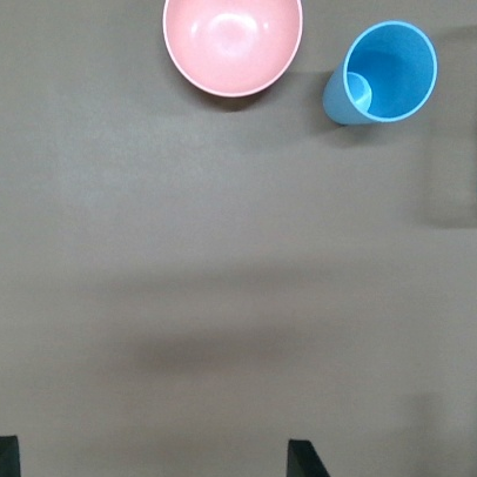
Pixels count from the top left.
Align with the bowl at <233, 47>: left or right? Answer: Right
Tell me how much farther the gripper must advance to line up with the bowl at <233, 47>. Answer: 34.2 centimeters
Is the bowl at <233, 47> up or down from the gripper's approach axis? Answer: Up
